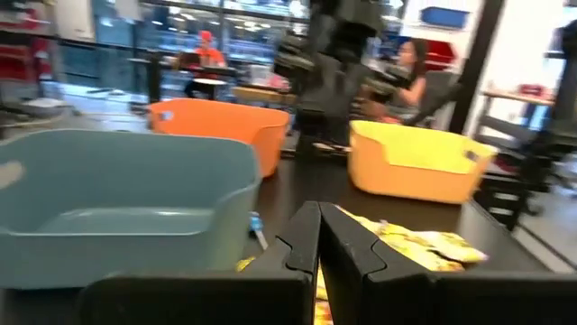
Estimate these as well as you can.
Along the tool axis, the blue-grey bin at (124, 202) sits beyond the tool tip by 0.273 meters.
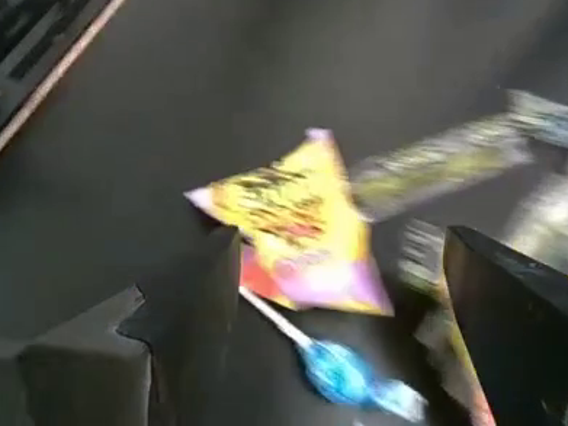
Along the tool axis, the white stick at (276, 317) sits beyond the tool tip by 0.056 meters.
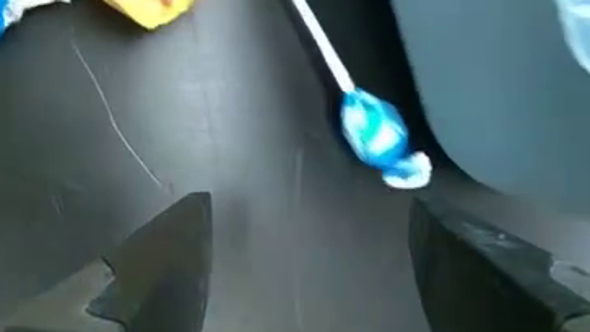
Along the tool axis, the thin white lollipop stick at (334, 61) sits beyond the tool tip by 0.074 meters.
